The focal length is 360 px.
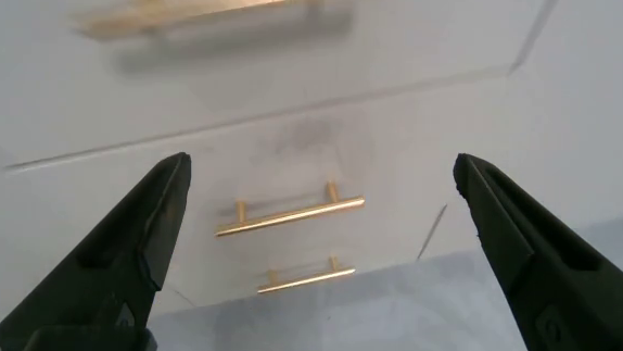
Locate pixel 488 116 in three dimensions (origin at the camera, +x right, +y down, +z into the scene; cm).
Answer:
(20.3, -6.8, 41.4)

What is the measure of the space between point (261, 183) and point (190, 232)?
0.13m

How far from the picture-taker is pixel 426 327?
74.0 centimetres

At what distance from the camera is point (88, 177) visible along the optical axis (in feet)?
1.13

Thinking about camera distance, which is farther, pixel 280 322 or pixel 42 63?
pixel 280 322

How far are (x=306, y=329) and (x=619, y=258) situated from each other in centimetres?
69.5

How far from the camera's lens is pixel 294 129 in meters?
0.36

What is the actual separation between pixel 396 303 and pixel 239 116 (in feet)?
2.00

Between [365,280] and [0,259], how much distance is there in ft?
2.13

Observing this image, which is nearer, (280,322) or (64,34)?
(64,34)

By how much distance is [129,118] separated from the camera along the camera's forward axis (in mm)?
297

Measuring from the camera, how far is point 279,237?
544 millimetres

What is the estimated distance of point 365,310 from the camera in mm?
770

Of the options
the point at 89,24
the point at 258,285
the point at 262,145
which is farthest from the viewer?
the point at 258,285

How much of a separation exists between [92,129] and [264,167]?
17.0 centimetres

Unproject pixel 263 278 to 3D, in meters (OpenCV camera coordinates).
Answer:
(-0.093, 0.195, 0.667)

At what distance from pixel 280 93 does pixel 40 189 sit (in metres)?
0.26

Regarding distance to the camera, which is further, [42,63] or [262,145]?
[262,145]

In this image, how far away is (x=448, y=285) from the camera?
0.79 metres

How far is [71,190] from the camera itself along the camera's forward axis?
13.87 inches

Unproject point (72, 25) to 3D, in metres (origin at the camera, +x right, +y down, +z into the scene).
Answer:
(-0.159, -0.100, 0.226)

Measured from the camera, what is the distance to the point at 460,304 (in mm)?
761

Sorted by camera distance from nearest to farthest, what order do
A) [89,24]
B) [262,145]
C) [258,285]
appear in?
[89,24]
[262,145]
[258,285]
